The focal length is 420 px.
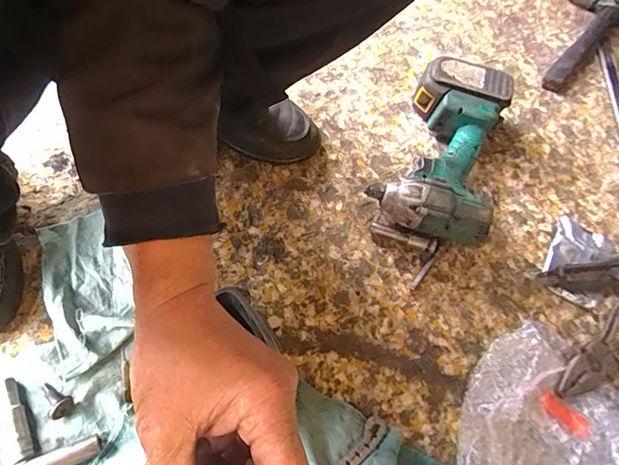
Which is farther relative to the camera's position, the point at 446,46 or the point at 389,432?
the point at 446,46

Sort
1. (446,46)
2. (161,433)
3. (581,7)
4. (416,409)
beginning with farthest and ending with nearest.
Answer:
1. (581,7)
2. (446,46)
3. (416,409)
4. (161,433)

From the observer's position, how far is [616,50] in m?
0.764

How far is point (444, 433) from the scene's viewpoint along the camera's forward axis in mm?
469

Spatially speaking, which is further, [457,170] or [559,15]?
[559,15]

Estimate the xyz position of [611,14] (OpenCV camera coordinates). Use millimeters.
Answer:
(505, -371, 753)

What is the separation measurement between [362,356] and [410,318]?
73 mm

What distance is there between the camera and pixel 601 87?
707 millimetres

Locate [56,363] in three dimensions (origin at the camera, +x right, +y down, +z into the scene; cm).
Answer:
(-25.7, 13.3, 41.3)

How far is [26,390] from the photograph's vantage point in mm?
408

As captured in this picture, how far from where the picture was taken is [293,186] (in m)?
0.553

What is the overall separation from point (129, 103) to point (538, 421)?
1.616 feet

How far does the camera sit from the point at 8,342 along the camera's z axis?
422 mm

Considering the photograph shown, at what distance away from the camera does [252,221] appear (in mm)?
521

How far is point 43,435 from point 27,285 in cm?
15.7

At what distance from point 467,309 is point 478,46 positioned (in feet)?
1.453

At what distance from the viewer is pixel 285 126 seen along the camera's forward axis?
21.20 inches

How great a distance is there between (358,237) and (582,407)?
28.3 cm

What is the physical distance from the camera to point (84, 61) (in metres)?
0.205

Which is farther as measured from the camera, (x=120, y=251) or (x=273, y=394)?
(x=120, y=251)

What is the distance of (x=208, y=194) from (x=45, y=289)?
29.9 centimetres

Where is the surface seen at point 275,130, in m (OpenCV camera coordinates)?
(-0.045, -0.132, 0.531)

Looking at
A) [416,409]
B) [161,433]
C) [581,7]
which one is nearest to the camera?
[161,433]
